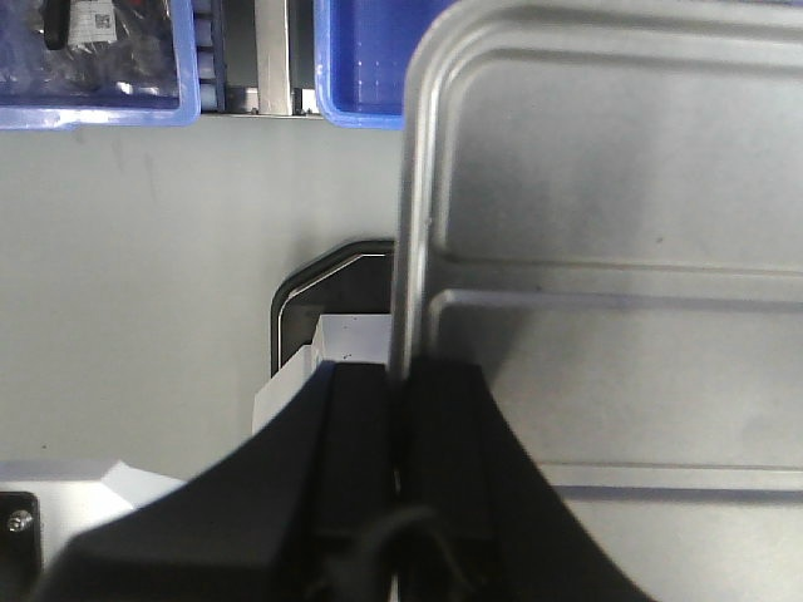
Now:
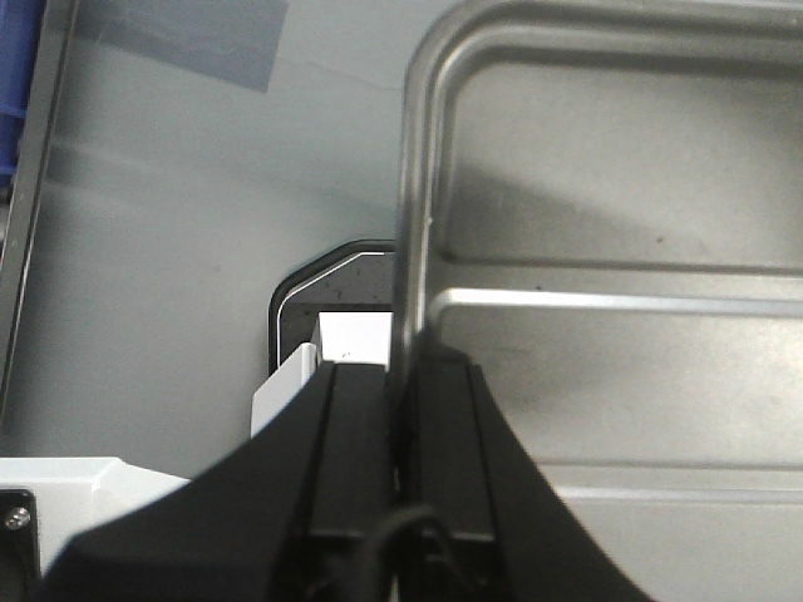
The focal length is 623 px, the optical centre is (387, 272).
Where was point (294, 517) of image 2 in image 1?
on the gripper
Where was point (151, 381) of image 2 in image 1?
[153, 384]
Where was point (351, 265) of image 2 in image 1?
[352, 266]
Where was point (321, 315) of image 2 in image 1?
[322, 317]
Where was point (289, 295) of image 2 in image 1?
[290, 297]
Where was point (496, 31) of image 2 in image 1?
moved
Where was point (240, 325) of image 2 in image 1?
[241, 328]
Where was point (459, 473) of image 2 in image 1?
on the gripper
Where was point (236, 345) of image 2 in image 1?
[237, 348]
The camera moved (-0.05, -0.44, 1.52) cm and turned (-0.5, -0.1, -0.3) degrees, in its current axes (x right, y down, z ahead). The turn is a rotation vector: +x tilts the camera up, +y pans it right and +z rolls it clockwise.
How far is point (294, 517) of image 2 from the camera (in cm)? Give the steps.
Match in image 1: it moves with the camera, so can't triangulate
Estimated depth ≈ 7.0 cm
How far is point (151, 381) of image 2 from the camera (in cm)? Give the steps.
Match in image 1: (153, 384)
Lens distortion: small
Without the rotation = (153, 384) rotated by (0.5, 0.1, 0.3) degrees = (154, 377)
Disparity in y = 377 − 381 = -4 px, too small to triangulate
Estimated depth ≈ 99.4 cm
